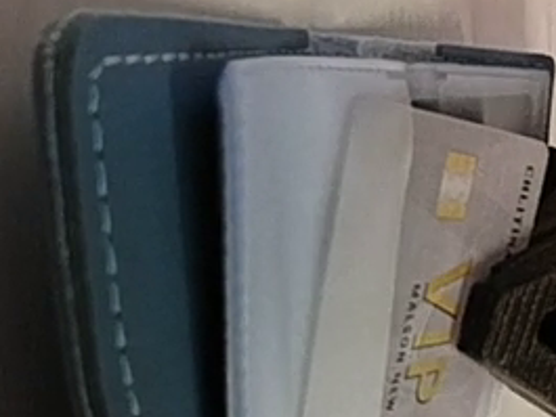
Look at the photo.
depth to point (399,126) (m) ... 0.105
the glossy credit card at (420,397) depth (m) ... 0.127
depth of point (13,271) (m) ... 0.062
